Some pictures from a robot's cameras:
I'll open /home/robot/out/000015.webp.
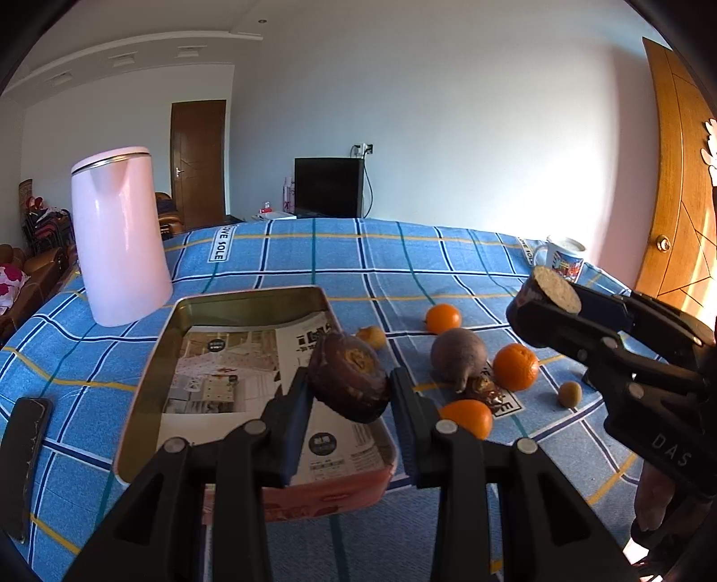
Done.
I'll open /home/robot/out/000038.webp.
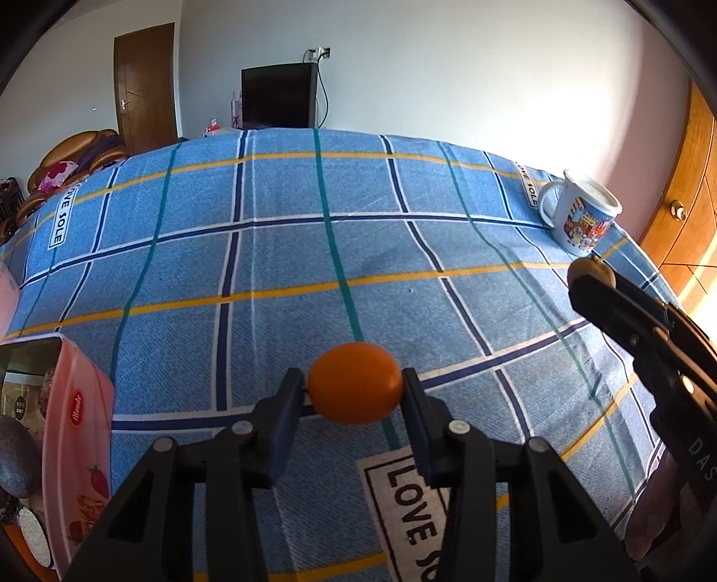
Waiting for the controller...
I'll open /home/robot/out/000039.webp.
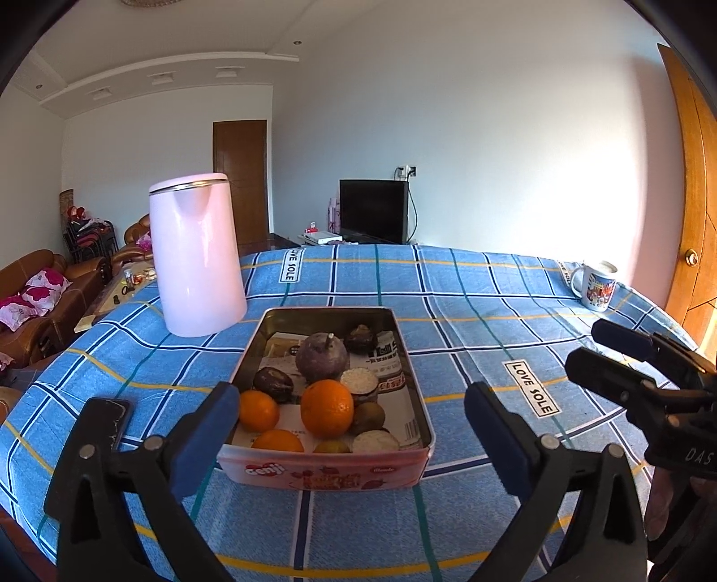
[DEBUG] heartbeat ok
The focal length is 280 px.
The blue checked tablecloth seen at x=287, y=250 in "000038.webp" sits 20.0 centimetres from the camera.
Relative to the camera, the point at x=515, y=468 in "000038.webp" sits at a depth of 6.0 centimetres.
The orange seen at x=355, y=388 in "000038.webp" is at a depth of 10.1 centimetres.
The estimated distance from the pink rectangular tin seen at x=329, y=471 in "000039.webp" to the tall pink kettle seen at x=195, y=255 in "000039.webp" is 29.6 centimetres.
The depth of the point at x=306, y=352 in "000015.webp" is 24.6 centimetres.
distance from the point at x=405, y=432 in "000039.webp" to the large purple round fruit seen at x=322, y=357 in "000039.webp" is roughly 10.1 centimetres
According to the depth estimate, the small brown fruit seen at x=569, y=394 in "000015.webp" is 18.4 centimetres from the camera.
